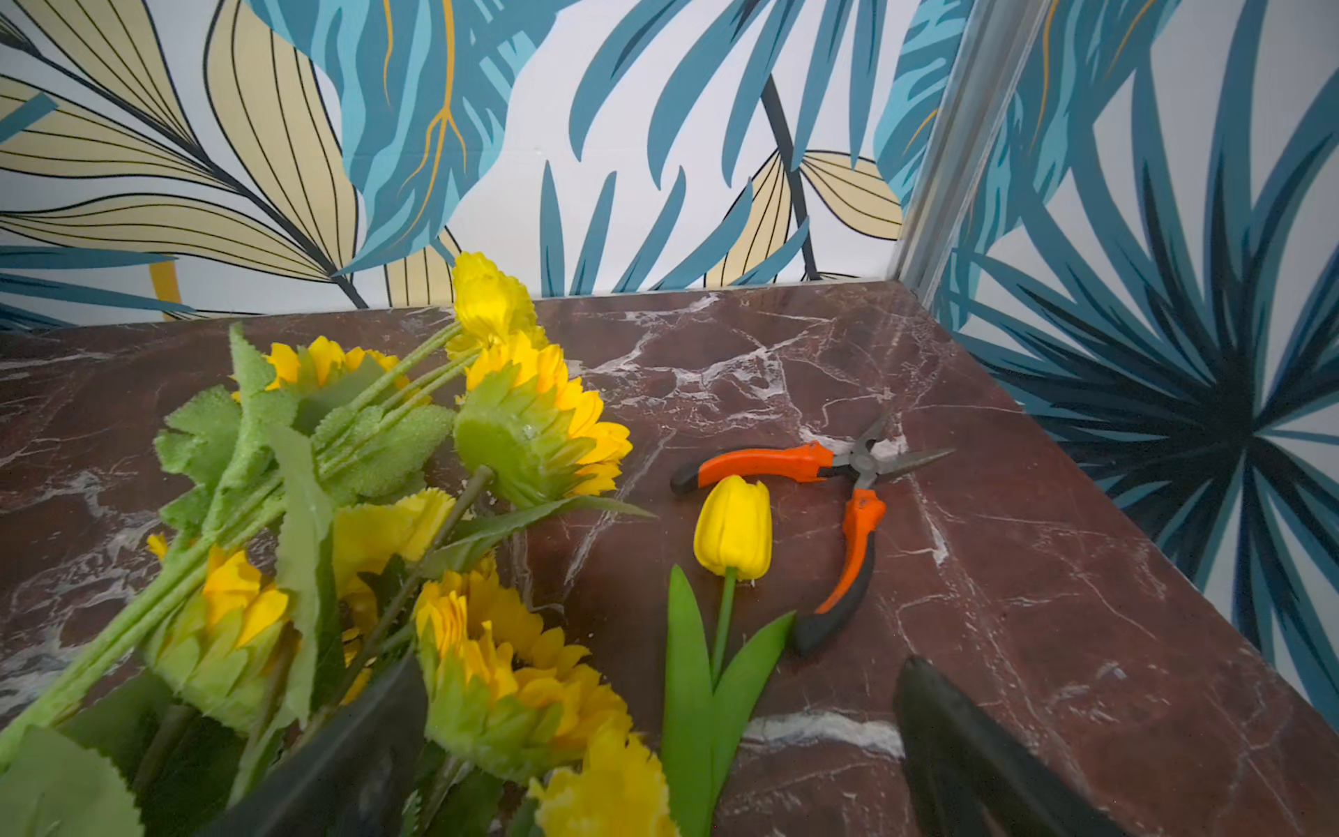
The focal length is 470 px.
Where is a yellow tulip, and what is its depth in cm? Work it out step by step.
Position in the image: (732, 542)
Edges: (729, 569), (745, 480)
Size in pixels = √((745 - 729)² + (569 - 480)²) = 90 px
Real size ≈ 4.0 cm
Depth = focal length · real size / size in pixels = 470 · 4.0 / 90 = 20.9 cm
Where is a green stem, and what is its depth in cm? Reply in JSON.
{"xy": [727, 588], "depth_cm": 21.0}
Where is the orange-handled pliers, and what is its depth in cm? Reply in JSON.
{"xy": [806, 463], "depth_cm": 26.3}
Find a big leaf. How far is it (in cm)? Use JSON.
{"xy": [314, 669], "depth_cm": 14.1}
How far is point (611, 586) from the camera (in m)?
0.23
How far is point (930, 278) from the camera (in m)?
0.46
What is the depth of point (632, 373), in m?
0.35
